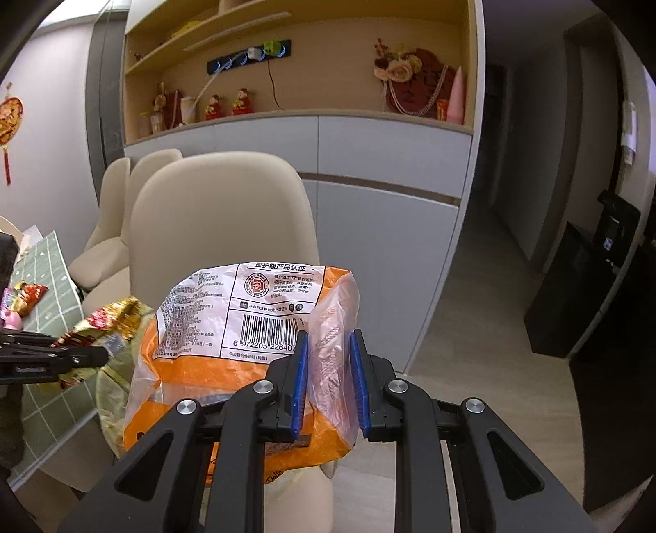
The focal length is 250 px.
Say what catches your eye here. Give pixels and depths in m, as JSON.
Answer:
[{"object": "orange bag", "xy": [230, 328], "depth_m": 0.120}]

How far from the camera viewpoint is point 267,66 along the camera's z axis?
782 mm

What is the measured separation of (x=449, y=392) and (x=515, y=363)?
0.474 meters

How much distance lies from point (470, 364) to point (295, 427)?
1.271 metres

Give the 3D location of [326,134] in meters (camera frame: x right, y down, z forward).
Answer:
(-0.005, -0.400, 0.634)

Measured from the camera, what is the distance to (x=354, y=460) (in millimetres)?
747

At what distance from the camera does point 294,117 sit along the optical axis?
0.637 m

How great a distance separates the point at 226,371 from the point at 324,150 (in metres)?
0.691

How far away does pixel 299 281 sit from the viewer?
14.3cm

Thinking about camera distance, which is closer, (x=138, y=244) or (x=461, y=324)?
(x=138, y=244)

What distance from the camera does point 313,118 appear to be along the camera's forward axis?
619mm

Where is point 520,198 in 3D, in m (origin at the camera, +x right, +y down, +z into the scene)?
(2.048, -0.828, 2.029)

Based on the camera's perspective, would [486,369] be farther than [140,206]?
Yes

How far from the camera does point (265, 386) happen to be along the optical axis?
0.248ft

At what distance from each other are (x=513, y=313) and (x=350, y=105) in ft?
5.019

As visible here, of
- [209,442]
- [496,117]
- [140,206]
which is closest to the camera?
[209,442]

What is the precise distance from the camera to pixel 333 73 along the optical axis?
2.413 feet

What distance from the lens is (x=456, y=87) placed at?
1.621 ft
